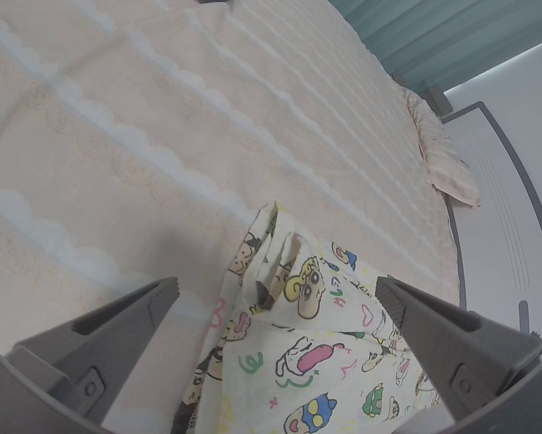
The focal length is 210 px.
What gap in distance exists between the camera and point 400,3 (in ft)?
2.359

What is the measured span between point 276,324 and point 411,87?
1874 millimetres

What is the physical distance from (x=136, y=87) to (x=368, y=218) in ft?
1.010

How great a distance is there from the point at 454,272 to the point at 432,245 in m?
0.363

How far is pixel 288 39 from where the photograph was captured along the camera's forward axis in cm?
28.1

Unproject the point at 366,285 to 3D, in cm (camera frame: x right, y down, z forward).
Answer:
(11.6, 8.8, 24.8)

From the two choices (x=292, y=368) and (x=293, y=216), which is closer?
(x=292, y=368)

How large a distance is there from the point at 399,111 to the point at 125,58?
3.137ft

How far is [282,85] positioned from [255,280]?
22.7cm

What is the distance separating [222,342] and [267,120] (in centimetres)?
19.5

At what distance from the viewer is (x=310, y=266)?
153mm

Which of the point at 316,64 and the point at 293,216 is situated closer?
the point at 293,216

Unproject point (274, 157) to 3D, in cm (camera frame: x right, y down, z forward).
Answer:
(0.3, -5.6, 19.4)

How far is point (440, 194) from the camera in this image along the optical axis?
2.571ft

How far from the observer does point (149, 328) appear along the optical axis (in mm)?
75

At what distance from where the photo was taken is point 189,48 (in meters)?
0.155

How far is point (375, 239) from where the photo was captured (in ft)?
0.944

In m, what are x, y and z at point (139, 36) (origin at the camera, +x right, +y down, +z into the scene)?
(-0.119, -0.152, 0.124)

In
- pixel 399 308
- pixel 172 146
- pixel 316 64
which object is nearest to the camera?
pixel 399 308

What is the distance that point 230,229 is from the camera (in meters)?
0.154

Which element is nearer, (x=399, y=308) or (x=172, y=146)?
(x=399, y=308)

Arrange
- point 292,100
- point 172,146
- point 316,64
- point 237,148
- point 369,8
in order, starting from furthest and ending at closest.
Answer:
point 369,8 → point 316,64 → point 292,100 → point 237,148 → point 172,146

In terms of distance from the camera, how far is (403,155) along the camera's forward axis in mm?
527
